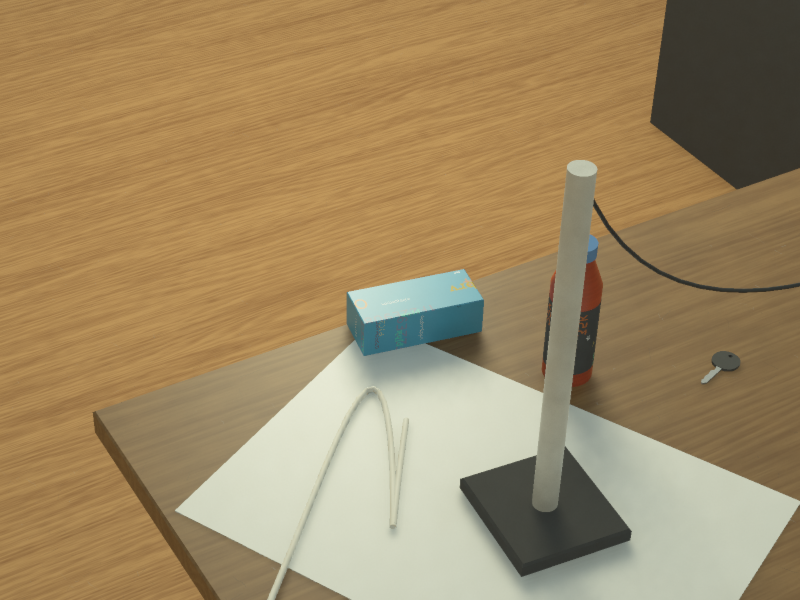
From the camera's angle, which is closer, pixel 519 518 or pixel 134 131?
pixel 519 518

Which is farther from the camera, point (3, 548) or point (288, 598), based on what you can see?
point (3, 548)

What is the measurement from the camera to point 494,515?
142.1cm

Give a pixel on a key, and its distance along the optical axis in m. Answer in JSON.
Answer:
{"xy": [722, 364], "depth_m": 1.606}

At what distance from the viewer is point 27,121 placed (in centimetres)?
355.6

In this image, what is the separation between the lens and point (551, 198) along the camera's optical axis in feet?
11.096

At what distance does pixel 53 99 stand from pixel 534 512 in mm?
2441

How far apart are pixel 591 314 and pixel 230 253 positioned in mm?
1752

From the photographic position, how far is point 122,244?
3221 mm

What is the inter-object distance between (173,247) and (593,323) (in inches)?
70.41

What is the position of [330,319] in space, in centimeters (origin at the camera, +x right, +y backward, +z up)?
(-12.6, -305.8, -3.5)

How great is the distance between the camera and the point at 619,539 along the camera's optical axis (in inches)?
55.64

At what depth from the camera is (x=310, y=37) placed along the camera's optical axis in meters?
3.871

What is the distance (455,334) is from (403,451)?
0.573 feet

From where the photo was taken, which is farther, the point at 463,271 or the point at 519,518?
the point at 463,271

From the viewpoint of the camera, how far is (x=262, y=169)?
343.7cm

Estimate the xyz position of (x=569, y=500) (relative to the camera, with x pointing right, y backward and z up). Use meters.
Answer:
(0.144, -1.438, -0.171)

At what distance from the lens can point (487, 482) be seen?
1.452 meters
